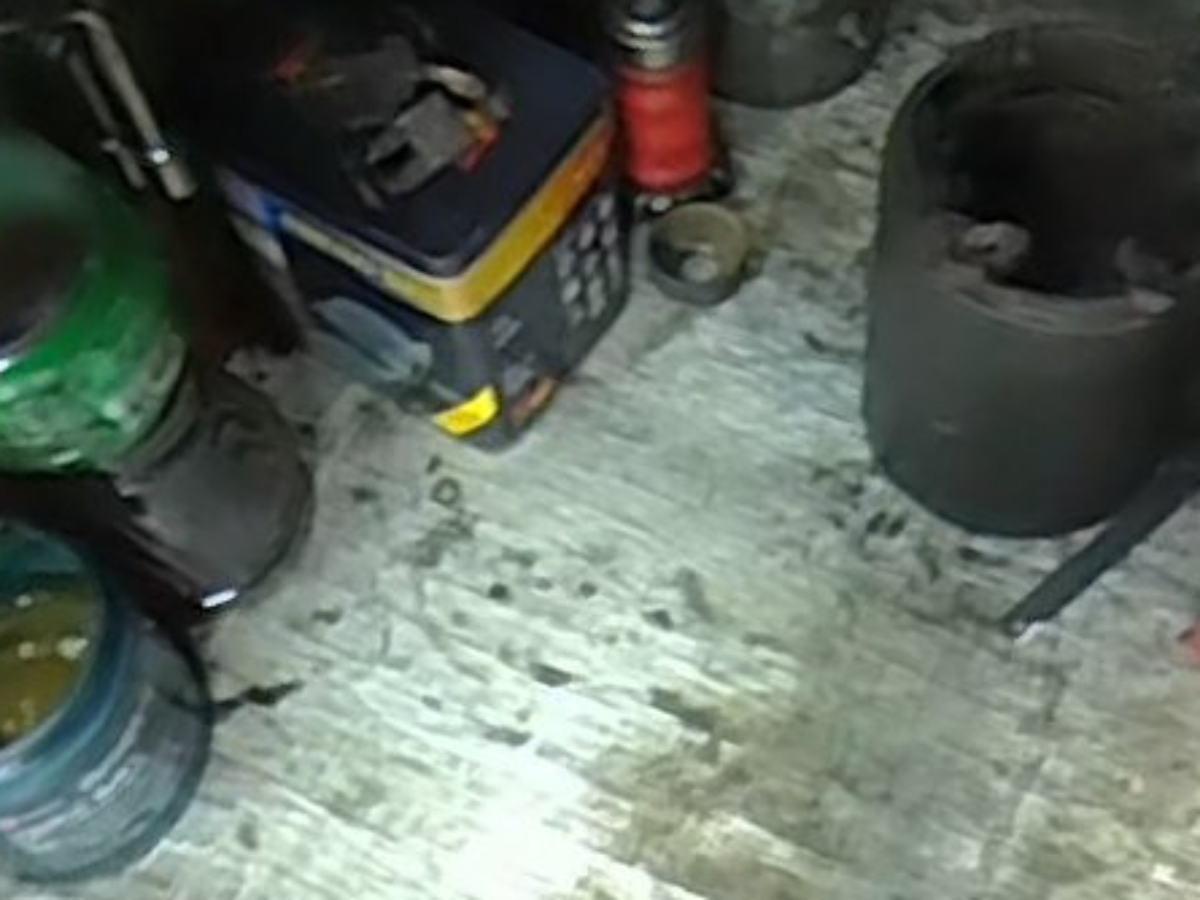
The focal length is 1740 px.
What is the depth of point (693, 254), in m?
0.66
